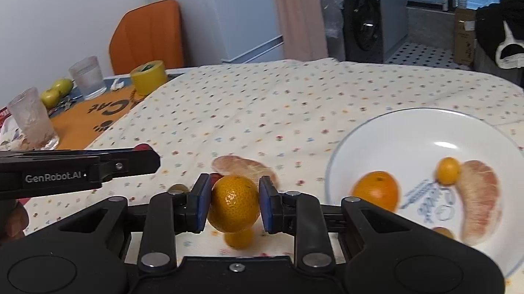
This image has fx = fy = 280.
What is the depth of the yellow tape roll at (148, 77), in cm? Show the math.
Physical span ≈ 7.7 cm
Endpoints: (133, 84), (165, 71)
Span in pixels = sqrt((165 - 133)^2 + (84 - 71)^2) = 35 px
Depth = focal length * physical span / span in pixels = 280 * 7.7 / 35 = 61.6 cm
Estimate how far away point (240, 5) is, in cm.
104.5
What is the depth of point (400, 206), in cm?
20.1
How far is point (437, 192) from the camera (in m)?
0.196
